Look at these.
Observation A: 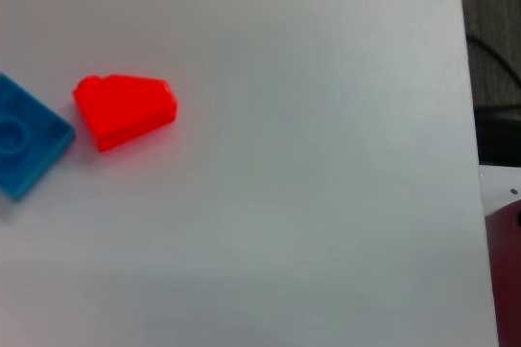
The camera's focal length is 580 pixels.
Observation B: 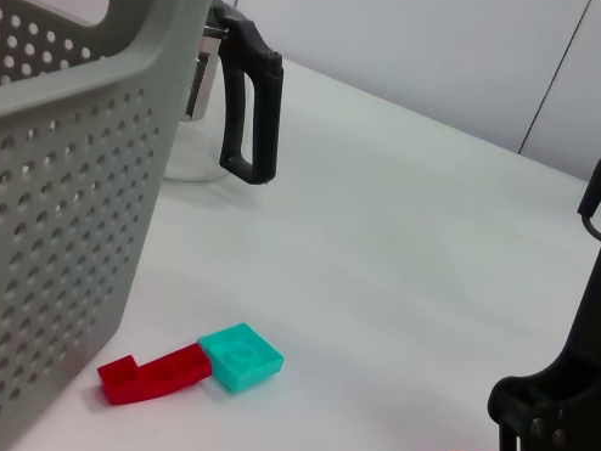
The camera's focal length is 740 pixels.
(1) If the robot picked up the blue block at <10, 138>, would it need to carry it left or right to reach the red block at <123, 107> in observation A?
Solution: Right
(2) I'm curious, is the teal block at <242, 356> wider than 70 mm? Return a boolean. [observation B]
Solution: False
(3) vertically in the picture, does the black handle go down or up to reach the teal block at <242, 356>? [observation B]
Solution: Down
